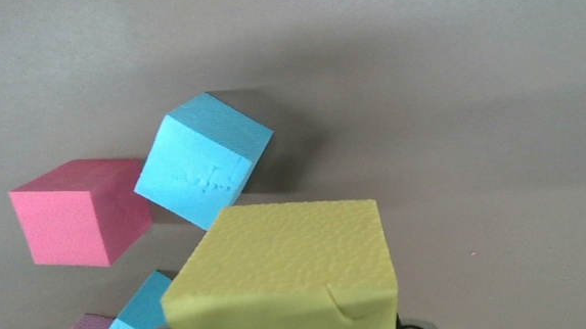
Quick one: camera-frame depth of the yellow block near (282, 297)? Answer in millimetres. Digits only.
97
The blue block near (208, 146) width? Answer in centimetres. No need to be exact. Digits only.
6
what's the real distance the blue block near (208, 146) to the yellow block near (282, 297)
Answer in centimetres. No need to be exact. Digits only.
16
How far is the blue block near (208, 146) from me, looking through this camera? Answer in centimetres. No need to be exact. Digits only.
24
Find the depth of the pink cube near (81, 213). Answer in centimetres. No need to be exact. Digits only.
27
